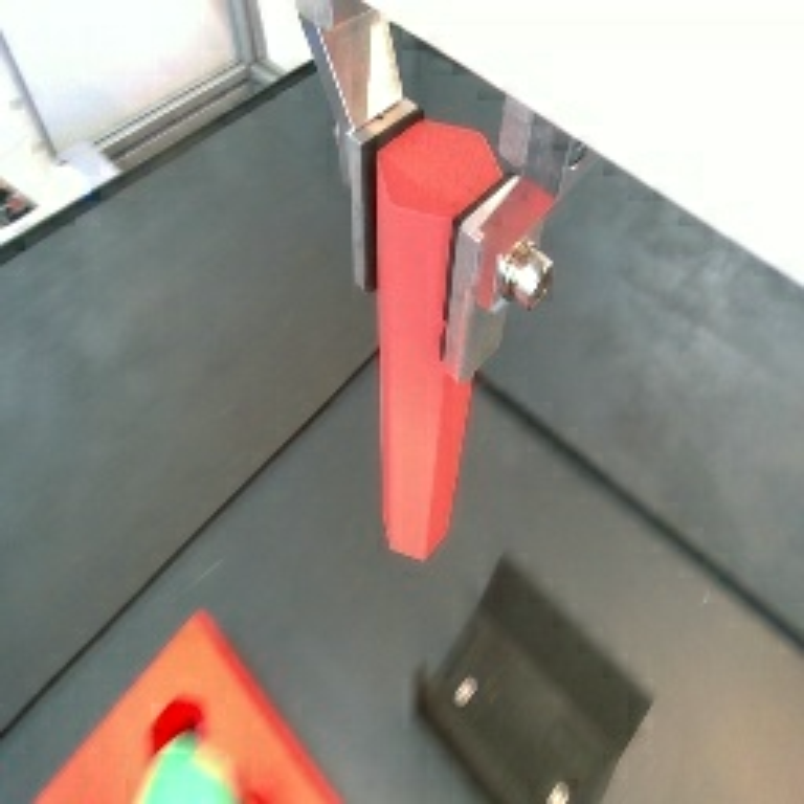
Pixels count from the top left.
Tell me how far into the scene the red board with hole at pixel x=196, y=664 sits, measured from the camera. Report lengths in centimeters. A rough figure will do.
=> 32 cm.
